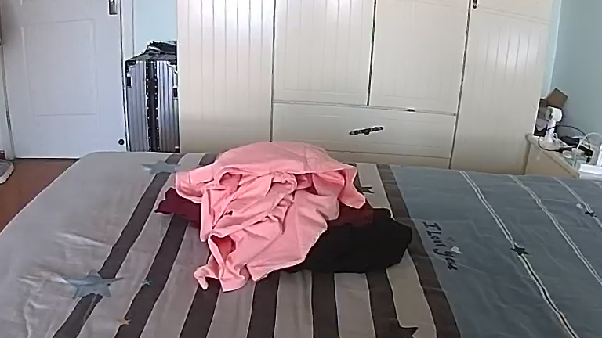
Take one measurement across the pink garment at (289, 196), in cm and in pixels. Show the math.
True size ~ 33.4 cm
Edges: (200, 233), (355, 169)
Apparent size = sqrt((355 - 200)**2 + (233 - 169)**2) = 168 px
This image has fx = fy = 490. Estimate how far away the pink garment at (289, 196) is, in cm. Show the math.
Distance = focal length * true size / apparent size = 490 * 33.4 / 168 = 97.4 cm
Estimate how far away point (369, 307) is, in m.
0.810
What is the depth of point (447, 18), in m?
1.761
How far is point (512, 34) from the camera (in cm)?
176.2
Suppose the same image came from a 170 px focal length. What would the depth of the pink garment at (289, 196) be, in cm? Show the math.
Distance = focal length * true size / apparent size = 170 * 33.4 / 168 = 33.8 cm
